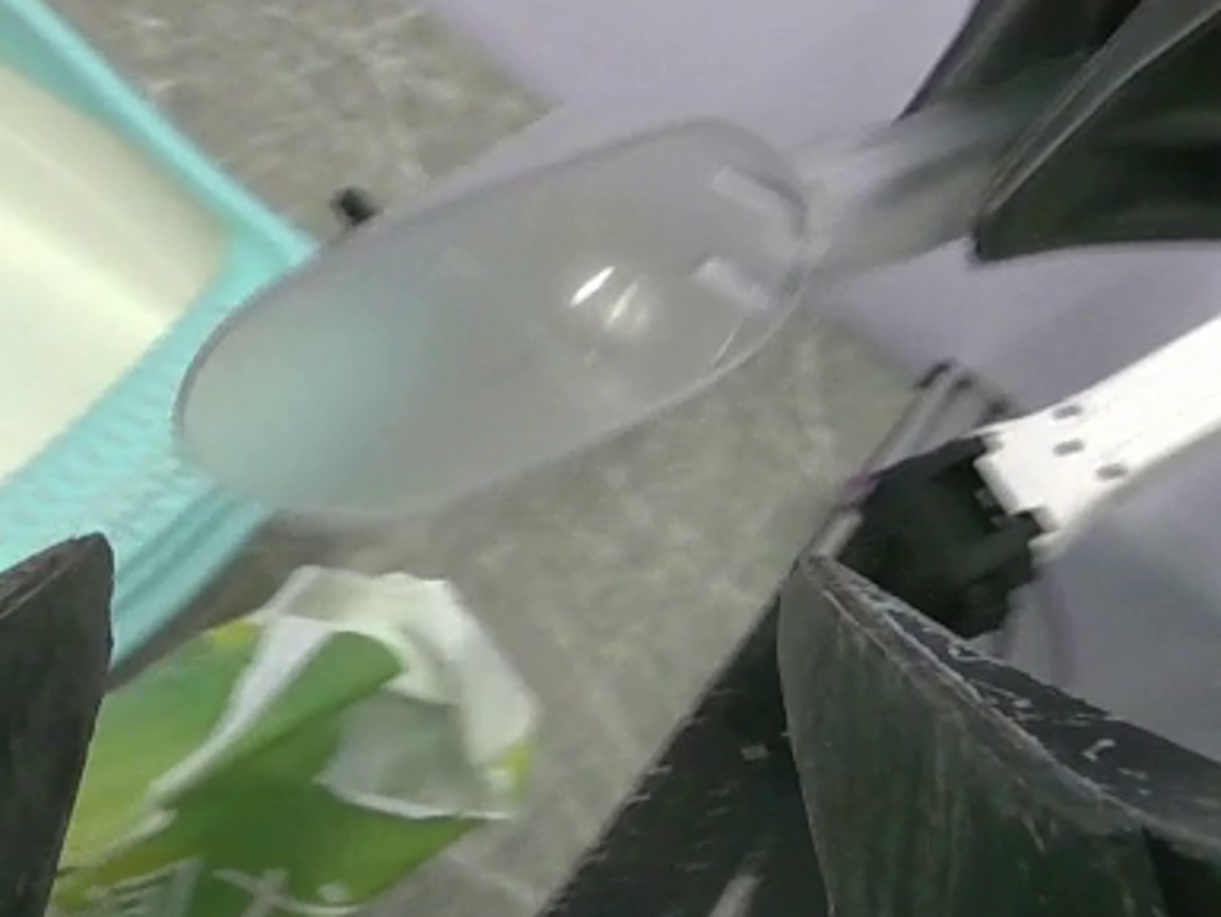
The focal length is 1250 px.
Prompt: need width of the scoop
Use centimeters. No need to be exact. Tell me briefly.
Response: Around 5cm, I'd say.

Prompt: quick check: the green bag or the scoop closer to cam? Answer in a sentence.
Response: The scoop is nearer the lens.

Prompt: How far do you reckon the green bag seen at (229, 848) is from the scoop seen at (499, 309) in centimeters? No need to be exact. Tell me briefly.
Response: roughly 17cm

